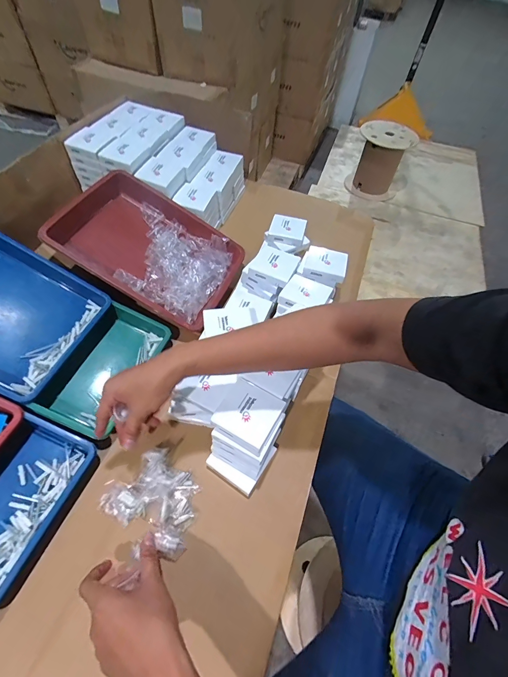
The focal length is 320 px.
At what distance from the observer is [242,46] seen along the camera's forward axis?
97.8 centimetres

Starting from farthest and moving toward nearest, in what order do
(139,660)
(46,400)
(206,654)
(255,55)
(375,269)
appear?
(375,269) > (255,55) > (46,400) > (206,654) > (139,660)

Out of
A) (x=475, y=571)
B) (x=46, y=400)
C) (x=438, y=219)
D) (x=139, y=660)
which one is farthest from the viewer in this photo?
(x=438, y=219)

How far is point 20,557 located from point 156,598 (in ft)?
0.744

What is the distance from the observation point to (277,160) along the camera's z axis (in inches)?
81.65

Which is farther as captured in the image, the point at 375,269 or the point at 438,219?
the point at 438,219

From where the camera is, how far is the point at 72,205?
0.644 meters

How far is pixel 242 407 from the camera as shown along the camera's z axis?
483 mm

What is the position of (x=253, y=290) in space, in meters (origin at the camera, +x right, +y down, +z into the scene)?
(-0.001, -0.103, 0.690)

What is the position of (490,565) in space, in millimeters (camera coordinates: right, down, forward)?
(191, 184, 258)

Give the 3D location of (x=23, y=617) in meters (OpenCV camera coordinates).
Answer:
(-0.302, 0.365, 0.418)

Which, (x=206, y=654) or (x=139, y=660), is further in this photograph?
(x=206, y=654)

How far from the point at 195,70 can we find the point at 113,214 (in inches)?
33.59

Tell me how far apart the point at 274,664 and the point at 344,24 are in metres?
2.415

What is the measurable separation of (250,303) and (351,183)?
1.624 metres

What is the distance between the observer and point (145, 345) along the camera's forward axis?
0.636 meters

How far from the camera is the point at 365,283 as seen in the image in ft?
5.564

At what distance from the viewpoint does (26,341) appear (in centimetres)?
56.3

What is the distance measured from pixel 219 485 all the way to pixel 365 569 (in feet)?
0.783

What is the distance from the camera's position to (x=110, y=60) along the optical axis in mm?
1233

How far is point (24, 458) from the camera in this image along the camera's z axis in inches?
19.52

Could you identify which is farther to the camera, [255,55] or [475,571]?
[255,55]

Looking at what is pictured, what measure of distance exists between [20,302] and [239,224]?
1.704 feet
